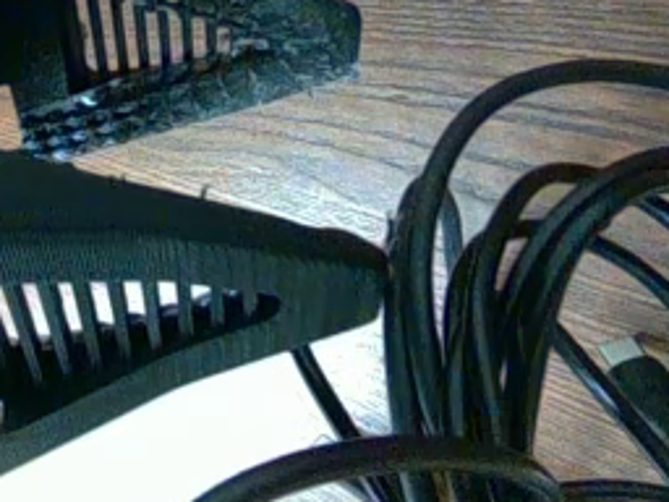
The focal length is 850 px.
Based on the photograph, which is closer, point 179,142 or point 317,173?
point 317,173

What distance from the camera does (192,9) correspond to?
6.13 inches

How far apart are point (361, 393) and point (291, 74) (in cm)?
11.0

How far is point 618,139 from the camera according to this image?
7.38 inches

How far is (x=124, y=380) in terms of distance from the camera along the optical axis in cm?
12.5

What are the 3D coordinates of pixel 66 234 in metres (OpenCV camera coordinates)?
(-0.033, -0.002, 0.101)

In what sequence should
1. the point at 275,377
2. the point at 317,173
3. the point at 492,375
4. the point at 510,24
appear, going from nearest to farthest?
the point at 492,375, the point at 510,24, the point at 317,173, the point at 275,377

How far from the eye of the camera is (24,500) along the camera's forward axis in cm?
41.6

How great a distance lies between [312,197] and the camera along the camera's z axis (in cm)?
24.4

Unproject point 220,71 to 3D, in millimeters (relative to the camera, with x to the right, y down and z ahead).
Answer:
(-23, -36, 168)

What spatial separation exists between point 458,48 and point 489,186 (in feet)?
0.11

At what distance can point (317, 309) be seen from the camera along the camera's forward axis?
124 millimetres

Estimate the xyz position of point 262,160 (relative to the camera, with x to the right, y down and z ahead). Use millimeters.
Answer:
(-22, -27, 253)

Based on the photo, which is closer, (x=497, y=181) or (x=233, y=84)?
(x=233, y=84)

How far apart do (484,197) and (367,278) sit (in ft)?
0.30

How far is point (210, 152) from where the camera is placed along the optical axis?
0.27 meters

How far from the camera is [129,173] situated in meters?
0.30

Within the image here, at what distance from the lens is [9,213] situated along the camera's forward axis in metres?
0.10

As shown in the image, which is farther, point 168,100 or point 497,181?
point 497,181

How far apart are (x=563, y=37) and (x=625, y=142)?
0.082ft

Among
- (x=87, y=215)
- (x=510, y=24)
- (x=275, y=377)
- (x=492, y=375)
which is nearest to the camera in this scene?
(x=87, y=215)

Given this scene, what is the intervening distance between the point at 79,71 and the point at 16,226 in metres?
0.08

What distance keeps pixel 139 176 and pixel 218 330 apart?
17.9cm
